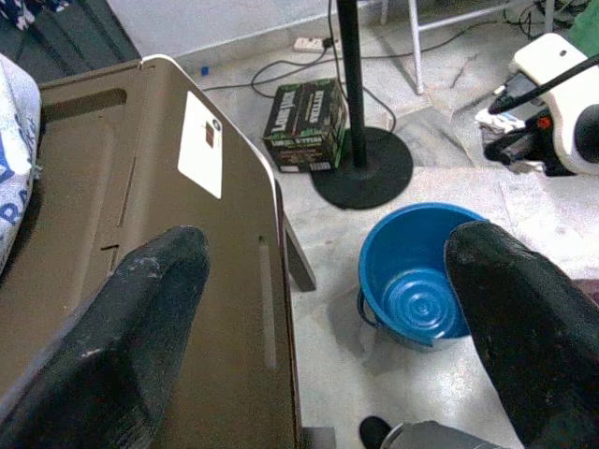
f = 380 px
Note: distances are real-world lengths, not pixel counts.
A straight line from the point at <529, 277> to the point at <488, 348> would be 2.1 cm long.
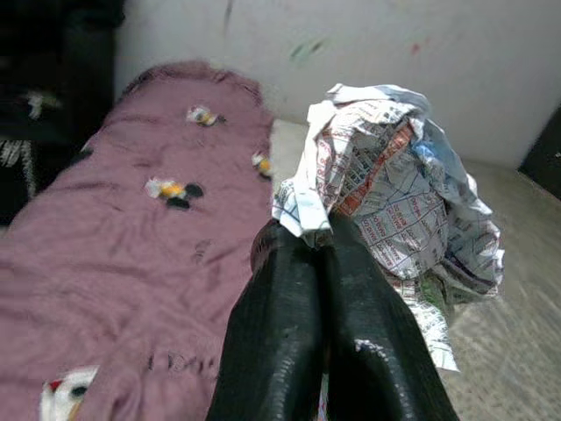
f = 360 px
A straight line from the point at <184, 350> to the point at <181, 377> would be 3.9 cm long.
